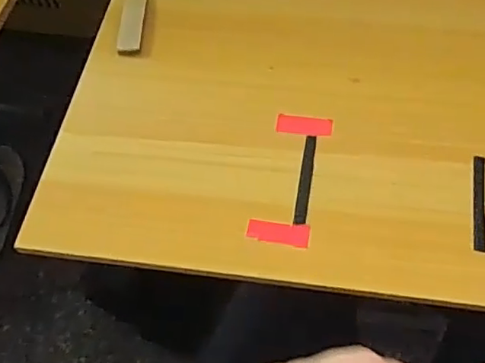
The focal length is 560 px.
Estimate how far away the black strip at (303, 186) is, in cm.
46.7
